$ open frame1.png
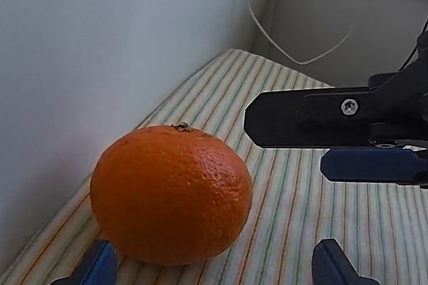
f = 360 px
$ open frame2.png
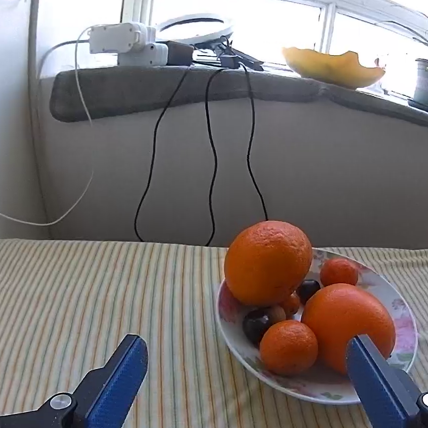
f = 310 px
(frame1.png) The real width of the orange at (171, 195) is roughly 70 mm.
